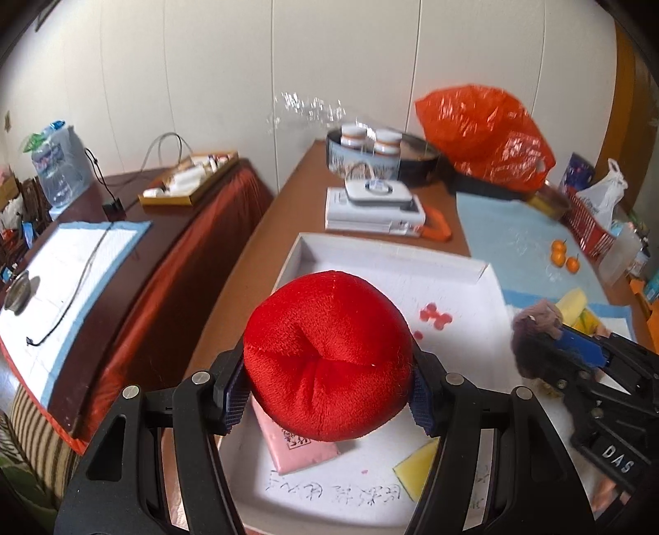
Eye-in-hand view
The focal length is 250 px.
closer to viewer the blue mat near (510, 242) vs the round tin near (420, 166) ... The blue mat.
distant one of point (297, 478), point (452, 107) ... Point (452, 107).
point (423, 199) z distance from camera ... 460 millimetres.
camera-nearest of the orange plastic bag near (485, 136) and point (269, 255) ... Point (269, 255).
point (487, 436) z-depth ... 165 millimetres.
